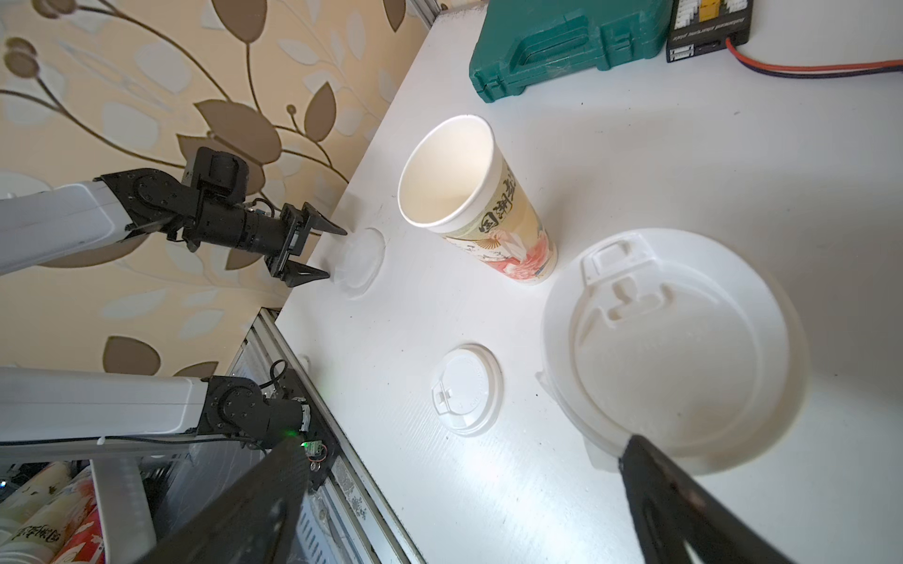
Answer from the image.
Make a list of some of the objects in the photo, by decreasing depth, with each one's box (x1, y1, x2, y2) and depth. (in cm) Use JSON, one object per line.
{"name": "white plastic lid", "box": [332, 228, 385, 298], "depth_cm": 54.9}
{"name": "green plastic case", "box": [469, 0, 672, 102], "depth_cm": 42.2}
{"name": "white plastic lid", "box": [431, 345, 502, 436], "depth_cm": 34.2}
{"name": "black electronic device", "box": [666, 0, 753, 63], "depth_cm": 32.2}
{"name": "paper cup", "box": [397, 115, 557, 284], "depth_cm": 25.4}
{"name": "white plastic lid", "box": [542, 229, 808, 473], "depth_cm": 11.6}

